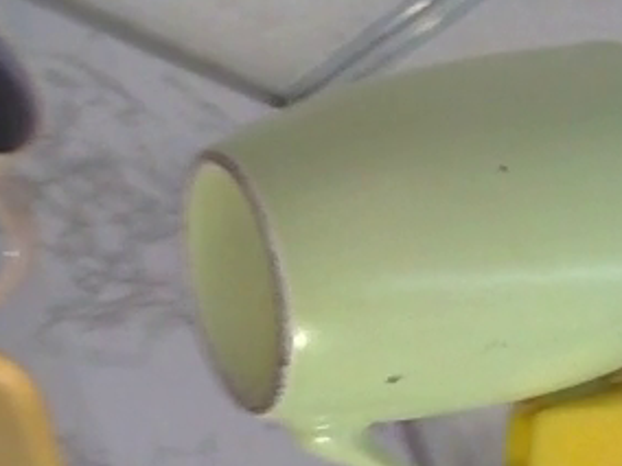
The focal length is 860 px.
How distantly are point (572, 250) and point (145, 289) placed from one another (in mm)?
440

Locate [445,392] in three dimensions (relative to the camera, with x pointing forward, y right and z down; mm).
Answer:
(179, 28, 34)

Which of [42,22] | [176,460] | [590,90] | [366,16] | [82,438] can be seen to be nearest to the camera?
[590,90]

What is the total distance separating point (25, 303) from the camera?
48.7 cm

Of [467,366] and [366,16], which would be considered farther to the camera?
[366,16]

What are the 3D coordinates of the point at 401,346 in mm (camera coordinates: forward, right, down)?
(169, 18, 23)

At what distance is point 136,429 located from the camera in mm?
506

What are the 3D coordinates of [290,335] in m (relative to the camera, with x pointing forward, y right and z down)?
(0.162, -0.004, 0.020)

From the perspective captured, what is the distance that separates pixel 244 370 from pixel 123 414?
13.44 inches

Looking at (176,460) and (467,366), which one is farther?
(176,460)

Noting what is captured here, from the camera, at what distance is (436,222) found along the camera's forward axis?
16.8 cm

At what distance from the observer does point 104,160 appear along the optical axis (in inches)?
24.45

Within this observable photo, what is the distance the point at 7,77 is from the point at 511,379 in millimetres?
302

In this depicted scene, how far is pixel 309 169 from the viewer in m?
0.169

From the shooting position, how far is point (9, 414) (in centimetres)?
43.2

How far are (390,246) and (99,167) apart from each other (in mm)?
478

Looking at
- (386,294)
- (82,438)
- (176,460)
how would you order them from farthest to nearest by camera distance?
1. (176,460)
2. (82,438)
3. (386,294)

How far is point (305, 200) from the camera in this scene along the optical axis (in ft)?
0.544

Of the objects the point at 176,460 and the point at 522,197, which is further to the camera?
the point at 176,460

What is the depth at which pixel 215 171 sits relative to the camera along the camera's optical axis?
0.590 ft

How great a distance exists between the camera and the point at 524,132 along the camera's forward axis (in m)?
0.180

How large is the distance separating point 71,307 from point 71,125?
15.5 cm

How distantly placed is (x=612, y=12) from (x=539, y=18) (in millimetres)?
66
